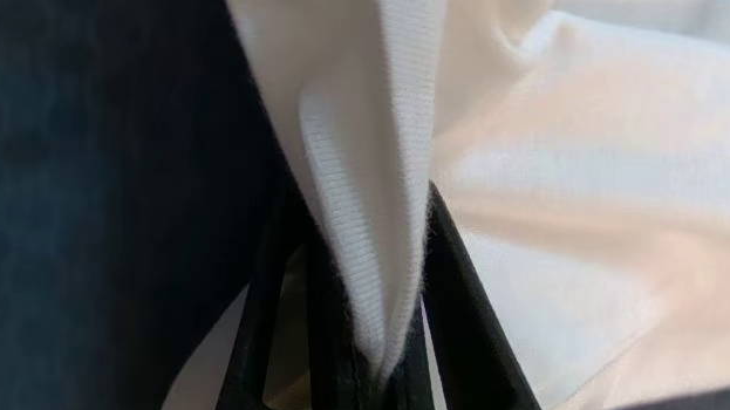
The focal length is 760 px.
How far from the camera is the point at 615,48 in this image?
14.1 cm

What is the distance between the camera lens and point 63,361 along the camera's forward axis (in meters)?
0.10

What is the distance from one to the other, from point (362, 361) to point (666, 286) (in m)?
0.10

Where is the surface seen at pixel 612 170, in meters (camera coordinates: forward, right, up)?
(0.147, 0.045, 0.006)

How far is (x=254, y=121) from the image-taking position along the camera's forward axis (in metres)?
0.11

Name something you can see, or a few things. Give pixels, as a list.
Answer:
- cloth (379, 128)

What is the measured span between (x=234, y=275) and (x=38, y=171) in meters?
0.04

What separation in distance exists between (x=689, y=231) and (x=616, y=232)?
0.02m

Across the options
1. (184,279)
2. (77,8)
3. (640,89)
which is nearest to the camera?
(77,8)

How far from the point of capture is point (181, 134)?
0.332 feet

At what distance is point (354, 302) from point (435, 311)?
1.3 centimetres

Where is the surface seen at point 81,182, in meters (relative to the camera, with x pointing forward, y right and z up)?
(0.094, -0.036, 0.003)

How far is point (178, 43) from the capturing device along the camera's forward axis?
0.10 meters

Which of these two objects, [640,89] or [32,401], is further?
[640,89]

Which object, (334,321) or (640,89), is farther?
(640,89)

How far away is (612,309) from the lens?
6.37 inches

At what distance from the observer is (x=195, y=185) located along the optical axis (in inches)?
4.14

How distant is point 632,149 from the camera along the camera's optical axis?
0.15m
